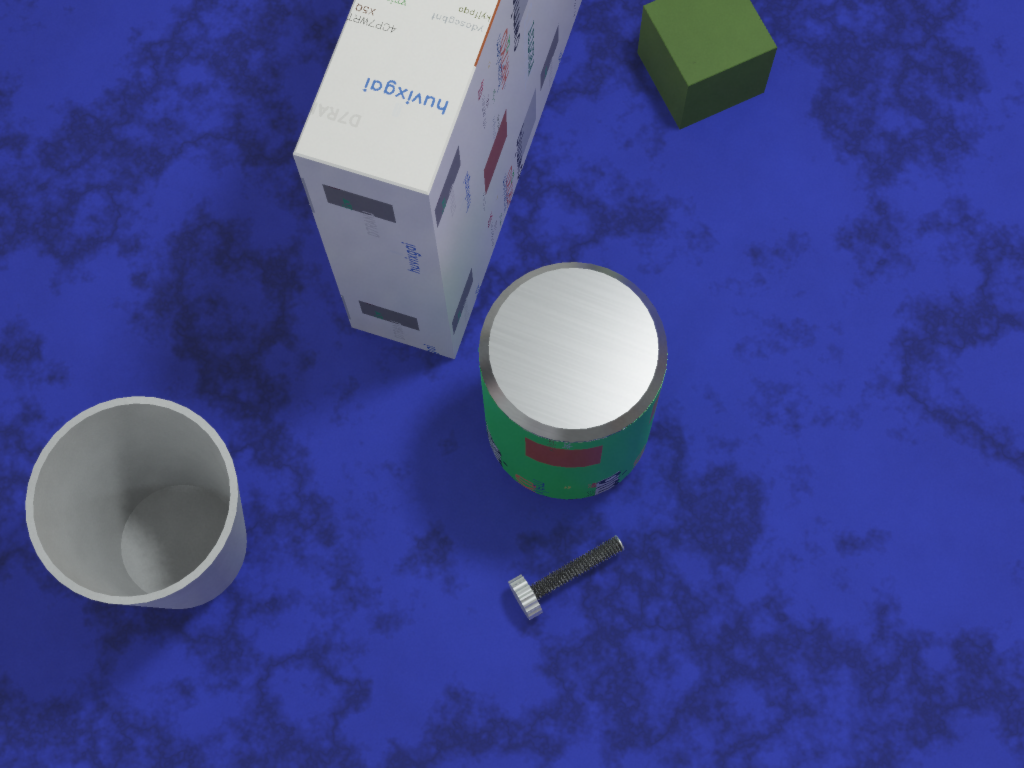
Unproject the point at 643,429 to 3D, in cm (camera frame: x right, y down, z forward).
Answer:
(5.4, 1.9, 66.1)

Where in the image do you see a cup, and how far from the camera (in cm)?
[138, 506], 72.3 cm

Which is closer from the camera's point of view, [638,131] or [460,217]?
[460,217]

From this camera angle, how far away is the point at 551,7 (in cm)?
70.6

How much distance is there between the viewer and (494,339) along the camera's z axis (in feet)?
2.071

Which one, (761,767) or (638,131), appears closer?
(761,767)

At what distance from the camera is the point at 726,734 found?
0.694 metres

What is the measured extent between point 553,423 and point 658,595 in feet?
0.424

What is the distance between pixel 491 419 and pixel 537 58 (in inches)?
6.50

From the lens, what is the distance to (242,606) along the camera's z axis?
2.340 ft

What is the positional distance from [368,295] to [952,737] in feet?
1.029

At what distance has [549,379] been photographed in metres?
0.626

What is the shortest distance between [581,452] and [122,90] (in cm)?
31.2

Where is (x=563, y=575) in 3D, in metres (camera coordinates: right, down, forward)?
(0.022, 0.083, 0.703)

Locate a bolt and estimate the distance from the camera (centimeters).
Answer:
(560,576), 70.2 centimeters

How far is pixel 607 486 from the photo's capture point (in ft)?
2.341

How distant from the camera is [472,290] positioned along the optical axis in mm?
732

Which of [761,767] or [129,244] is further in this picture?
[129,244]

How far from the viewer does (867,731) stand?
0.694m
